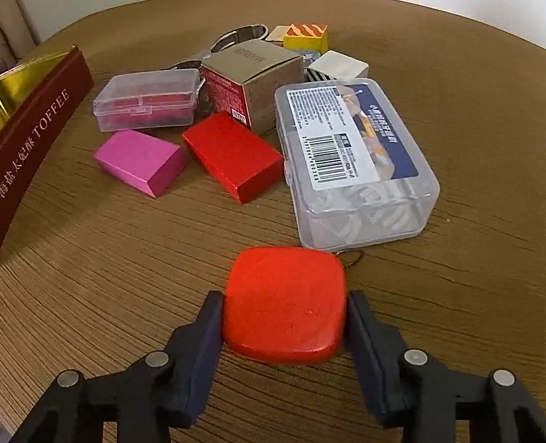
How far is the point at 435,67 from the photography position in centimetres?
22.1

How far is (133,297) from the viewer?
0.141 m

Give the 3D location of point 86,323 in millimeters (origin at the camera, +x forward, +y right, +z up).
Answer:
(135, -97, -53)

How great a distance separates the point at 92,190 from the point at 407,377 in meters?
0.203

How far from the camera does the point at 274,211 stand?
16.0 cm

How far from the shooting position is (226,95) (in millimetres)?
180

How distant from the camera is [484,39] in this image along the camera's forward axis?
26.1cm

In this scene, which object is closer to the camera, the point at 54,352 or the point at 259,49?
the point at 54,352

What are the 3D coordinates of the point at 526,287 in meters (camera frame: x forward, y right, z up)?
(0.118, 0.130, -0.035)

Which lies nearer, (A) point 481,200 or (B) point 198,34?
(A) point 481,200

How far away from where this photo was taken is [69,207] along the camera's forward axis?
178 mm

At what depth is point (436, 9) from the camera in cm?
31.4

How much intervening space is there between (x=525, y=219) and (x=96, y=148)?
296mm

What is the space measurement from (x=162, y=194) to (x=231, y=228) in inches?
2.03

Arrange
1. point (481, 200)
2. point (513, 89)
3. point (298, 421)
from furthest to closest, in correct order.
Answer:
point (513, 89)
point (481, 200)
point (298, 421)

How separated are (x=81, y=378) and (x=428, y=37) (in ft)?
1.222

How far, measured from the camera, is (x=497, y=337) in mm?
109

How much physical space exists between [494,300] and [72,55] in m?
0.386

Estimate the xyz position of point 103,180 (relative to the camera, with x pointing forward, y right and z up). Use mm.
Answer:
(188, -115, 28)

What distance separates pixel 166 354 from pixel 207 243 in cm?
8.1

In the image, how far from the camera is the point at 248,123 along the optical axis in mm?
183

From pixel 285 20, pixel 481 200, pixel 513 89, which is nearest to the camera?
pixel 481 200

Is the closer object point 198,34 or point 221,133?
point 221,133
